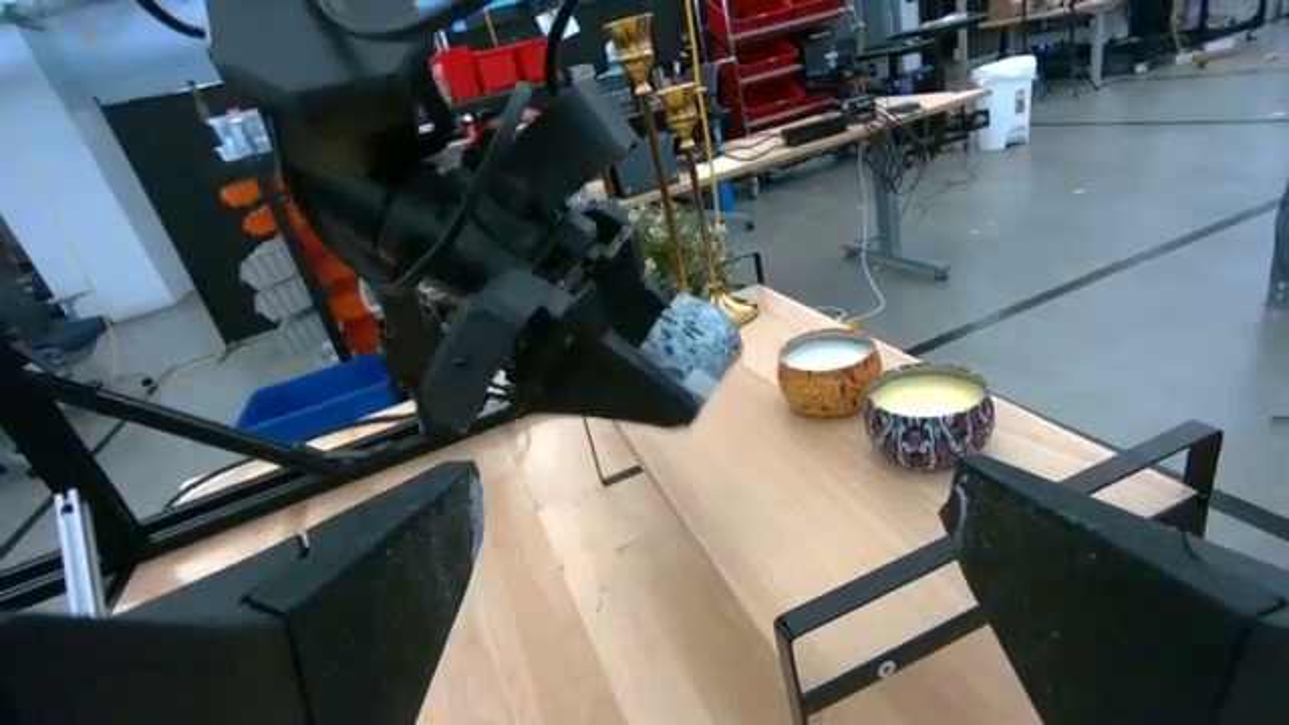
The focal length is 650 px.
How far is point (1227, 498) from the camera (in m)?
1.53
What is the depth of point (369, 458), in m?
0.78
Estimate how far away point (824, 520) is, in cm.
31.5
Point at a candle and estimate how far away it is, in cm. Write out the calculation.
Location: (915, 395)
Opposite edges: (871, 394), (983, 394)
Span in the image = 983 - 871 = 112 px
Real span: about 5.3 cm
Distance from the camera = focal length * real span / span in the image = 650 * 5.3 / 112 = 30.8 cm
